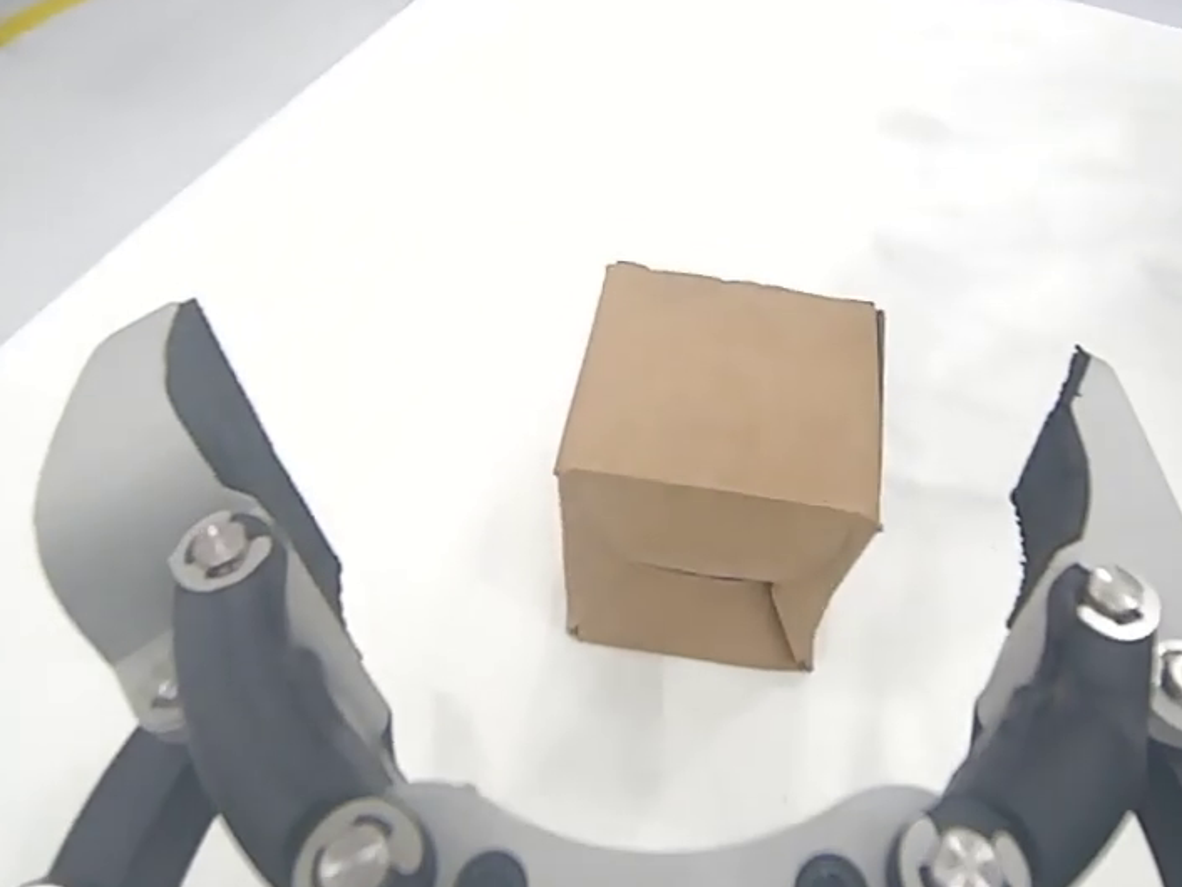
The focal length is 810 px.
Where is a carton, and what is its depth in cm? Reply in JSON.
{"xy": [729, 486], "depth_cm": 18.6}
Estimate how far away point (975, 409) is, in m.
0.324
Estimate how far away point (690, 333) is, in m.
0.217
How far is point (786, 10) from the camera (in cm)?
55.9
